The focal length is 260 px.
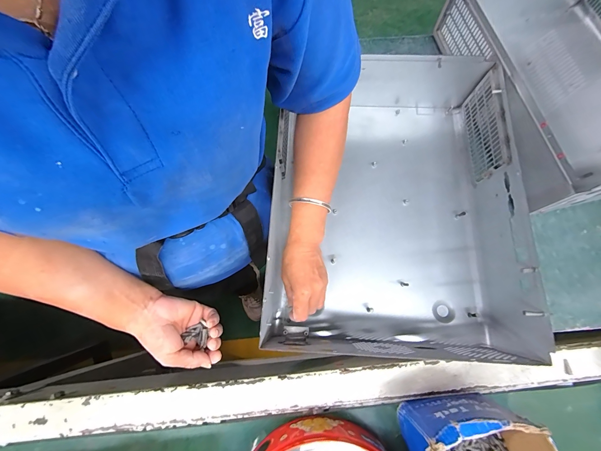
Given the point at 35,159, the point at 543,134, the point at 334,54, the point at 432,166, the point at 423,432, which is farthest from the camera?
the point at 432,166

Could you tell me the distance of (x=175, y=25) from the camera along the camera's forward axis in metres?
0.144

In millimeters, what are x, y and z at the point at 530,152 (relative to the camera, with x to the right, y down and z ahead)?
(350, -110, 400)

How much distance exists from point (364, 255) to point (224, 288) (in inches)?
21.04

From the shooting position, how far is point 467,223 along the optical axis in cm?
43.3

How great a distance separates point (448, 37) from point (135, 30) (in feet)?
1.974

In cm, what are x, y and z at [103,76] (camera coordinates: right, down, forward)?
(-10.7, -8.0, 14.2)

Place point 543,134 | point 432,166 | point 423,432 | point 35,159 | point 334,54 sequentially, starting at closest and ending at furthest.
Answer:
point 35,159, point 334,54, point 423,432, point 543,134, point 432,166

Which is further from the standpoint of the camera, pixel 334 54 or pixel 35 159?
pixel 334 54

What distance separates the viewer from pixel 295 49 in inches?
8.15

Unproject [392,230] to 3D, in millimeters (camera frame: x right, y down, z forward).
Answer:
(155, 9, 441)

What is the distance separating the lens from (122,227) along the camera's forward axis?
0.675 feet

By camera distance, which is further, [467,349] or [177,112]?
[467,349]

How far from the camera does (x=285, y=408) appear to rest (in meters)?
0.378

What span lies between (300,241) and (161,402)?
0.312 meters

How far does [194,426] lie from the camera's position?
38.1 cm

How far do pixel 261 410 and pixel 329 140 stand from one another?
0.384m

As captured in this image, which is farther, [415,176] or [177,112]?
[415,176]

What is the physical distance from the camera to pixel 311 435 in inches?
13.55

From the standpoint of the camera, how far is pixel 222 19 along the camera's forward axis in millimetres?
151

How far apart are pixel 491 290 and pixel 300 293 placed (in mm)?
287

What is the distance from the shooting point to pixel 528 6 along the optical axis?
55.2cm

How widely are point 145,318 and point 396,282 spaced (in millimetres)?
353
